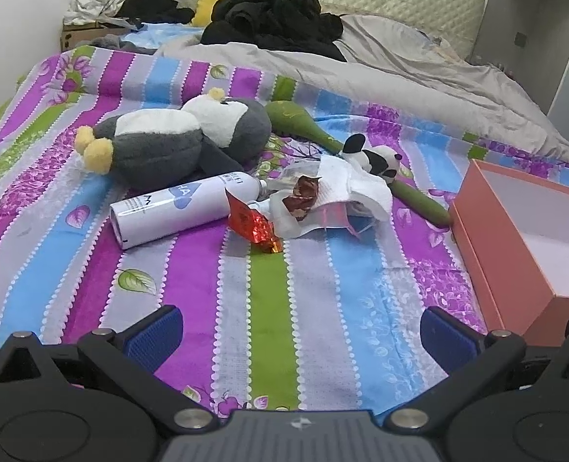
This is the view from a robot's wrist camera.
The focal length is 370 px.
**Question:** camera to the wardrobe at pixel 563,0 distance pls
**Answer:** 52.3 inches

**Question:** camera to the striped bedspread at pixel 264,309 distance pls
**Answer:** 15.5 inches

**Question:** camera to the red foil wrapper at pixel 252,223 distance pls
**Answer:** 18.4 inches

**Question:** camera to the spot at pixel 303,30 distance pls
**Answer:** 40.9 inches

